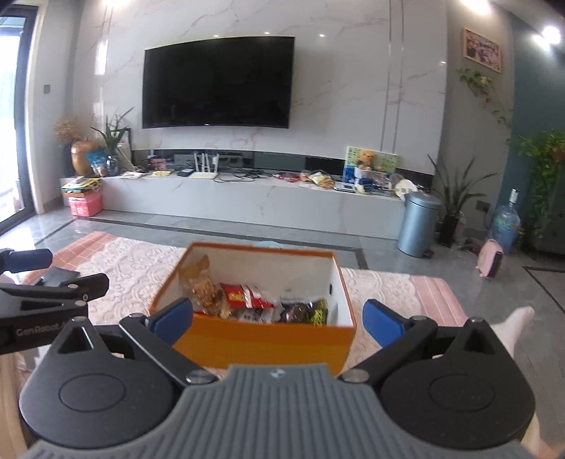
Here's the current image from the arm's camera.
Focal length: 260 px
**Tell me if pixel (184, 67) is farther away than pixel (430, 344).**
Yes.

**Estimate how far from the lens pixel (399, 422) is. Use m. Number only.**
0.04

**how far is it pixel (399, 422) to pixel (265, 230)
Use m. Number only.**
1.75

